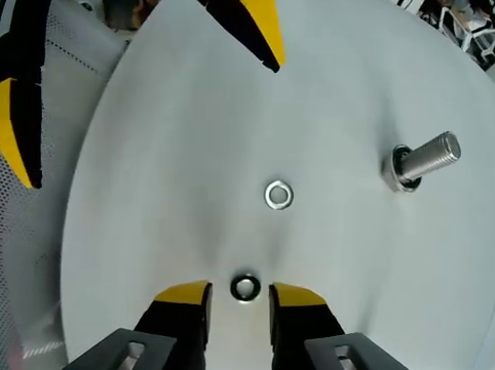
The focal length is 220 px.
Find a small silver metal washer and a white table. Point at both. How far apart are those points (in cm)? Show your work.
Small silver metal washer: at (268, 200), depth: about 13.5 cm
White table: at (203, 145), depth: about 14.6 cm
Difference across the image: about 5.6 cm
Depth difference = 14.6 - 13.5 = 1.1 cm
Straight-line distance = sqrt(difference across the image^2 + depth difference^2) = sqrt(5.6^2 + 1.1^2) = 5.7 cm
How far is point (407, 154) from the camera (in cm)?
11.6
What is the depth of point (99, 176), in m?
0.145
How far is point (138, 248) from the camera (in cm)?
13.3
